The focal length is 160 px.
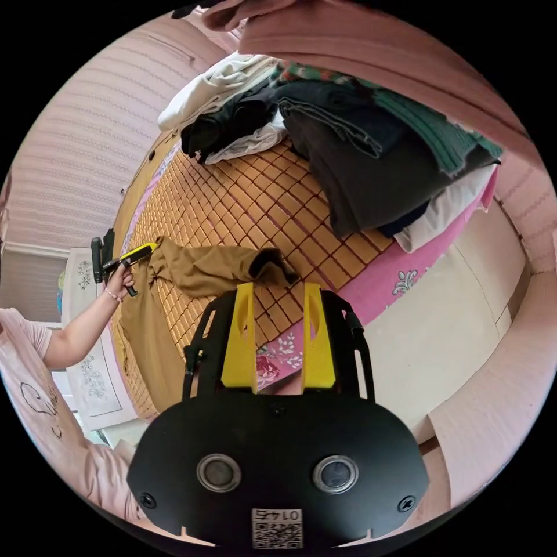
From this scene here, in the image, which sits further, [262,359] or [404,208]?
[262,359]

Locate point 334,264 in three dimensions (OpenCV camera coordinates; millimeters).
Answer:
(69, -26, 196)

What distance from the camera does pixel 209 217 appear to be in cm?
31.6

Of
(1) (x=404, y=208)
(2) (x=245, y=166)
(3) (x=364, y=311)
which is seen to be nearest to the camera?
(1) (x=404, y=208)

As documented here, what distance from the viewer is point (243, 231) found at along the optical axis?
0.883 feet

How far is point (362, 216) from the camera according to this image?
0.462ft

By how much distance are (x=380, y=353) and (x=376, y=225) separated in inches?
27.04

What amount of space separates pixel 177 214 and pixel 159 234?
126 mm

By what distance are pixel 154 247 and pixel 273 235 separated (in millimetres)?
427

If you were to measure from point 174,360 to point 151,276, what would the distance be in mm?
266

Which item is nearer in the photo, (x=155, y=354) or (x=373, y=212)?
(x=373, y=212)

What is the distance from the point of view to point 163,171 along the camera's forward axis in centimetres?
52.4

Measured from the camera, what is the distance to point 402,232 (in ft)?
0.48

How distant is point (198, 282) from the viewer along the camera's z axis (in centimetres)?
29.6

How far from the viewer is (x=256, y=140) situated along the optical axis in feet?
0.81

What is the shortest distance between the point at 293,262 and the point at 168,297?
357mm

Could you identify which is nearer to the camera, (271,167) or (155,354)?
(271,167)

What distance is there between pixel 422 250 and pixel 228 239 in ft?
1.00

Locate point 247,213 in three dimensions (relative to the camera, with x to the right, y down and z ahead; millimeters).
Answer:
(-56, -126, 269)

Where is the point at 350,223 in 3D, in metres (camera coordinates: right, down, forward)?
(0.076, -0.066, 0.157)

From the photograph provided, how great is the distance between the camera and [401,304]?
581 millimetres

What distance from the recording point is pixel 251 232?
0.852ft

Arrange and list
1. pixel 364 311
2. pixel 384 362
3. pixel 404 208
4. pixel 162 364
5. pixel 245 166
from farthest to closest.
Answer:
pixel 384 362 → pixel 162 364 → pixel 245 166 → pixel 364 311 → pixel 404 208
